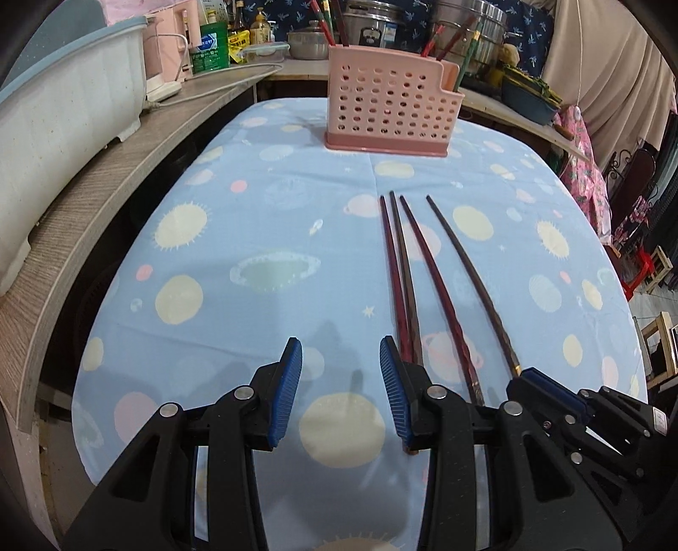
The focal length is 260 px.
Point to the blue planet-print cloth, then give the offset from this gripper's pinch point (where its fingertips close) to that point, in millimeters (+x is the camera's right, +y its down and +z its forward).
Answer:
[254,221], offset (-83, -87, 109)

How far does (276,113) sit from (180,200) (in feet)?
0.869

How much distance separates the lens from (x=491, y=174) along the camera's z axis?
0.330 m

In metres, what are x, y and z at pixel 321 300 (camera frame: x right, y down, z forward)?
(-0.014, 0.020, 0.196)

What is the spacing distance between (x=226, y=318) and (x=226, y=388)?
0.054m

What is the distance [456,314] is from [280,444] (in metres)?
0.162

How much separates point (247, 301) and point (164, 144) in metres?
0.223

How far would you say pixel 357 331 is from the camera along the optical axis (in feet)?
0.602

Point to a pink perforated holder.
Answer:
(385, 106)

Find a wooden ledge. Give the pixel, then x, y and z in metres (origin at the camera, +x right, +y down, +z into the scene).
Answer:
(126, 169), at (-0.232, -0.115, 0.195)

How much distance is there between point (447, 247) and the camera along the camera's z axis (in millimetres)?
234

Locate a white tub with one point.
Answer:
[63,106]

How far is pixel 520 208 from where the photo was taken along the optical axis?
288 millimetres

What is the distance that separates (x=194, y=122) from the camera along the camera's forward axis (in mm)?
272

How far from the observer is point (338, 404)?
154mm

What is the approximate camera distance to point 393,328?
7.34 inches

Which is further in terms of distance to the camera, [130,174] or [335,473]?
[130,174]

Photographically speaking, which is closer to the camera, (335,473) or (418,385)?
(418,385)

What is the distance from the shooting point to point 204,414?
69 mm

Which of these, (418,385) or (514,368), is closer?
(418,385)

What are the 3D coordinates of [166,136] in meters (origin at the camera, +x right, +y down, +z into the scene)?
(-0.214, -0.171, 0.236)
